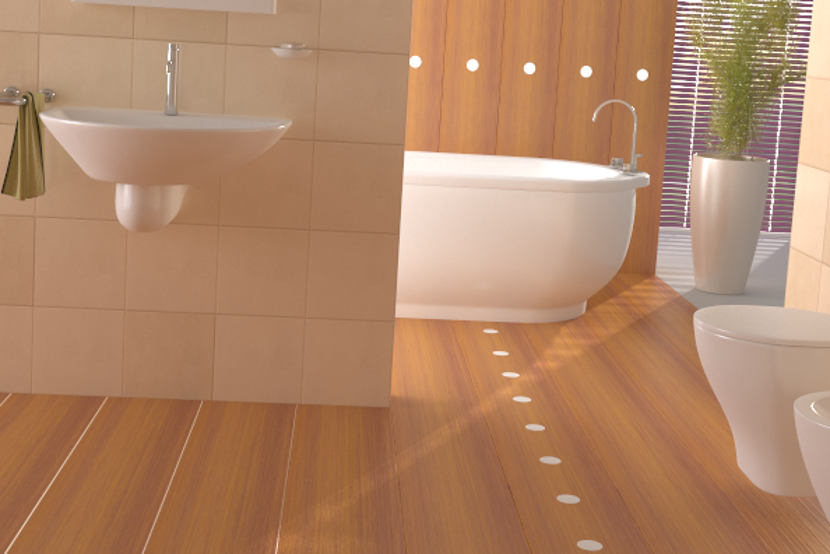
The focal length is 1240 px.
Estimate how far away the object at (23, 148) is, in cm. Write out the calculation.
Edge pixels: (42, 95), (20, 200)
Actual span ≈ 29.7 cm
Apparent span = √((42 − 20)² + (200 − 95)²) = 107 px
Depth = focal length × actual span ÷ apparent span = 1240 × 29.7 ÷ 107 = 344.2 cm
